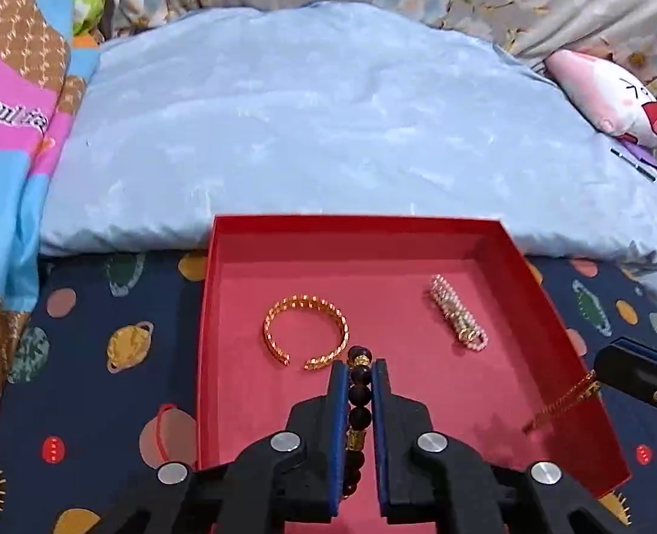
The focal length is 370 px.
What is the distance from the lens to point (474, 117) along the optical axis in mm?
518

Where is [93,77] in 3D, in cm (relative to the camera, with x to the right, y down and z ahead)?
(-39.1, -30.7, 45.4)

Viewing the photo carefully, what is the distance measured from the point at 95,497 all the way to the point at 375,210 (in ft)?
0.99

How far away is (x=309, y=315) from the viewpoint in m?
0.27

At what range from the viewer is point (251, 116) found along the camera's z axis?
1.291ft

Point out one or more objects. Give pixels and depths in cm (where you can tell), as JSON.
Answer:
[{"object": "pale blue pillow", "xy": [329, 124], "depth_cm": 40.5}, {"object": "gold cuff bracelet", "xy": [306, 332]}, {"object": "dark bead bracelet", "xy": [358, 400]}, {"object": "red tray", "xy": [544, 306], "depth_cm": 24.2}, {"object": "pearl bracelet", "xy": [457, 317]}]

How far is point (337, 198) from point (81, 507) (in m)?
0.30

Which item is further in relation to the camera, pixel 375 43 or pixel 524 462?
pixel 375 43

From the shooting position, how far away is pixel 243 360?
0.23 metres

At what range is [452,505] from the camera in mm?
53

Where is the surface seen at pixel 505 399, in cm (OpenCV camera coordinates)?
(12.7, 9.7, 23.4)

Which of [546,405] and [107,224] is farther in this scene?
[107,224]

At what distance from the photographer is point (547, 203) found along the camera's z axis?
37.5 centimetres

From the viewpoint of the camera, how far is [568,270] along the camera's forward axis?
13.67 inches

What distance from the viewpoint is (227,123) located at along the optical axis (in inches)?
14.77

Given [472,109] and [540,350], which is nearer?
[540,350]

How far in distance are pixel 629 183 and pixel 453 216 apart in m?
0.51

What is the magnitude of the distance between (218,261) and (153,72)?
1.366 feet
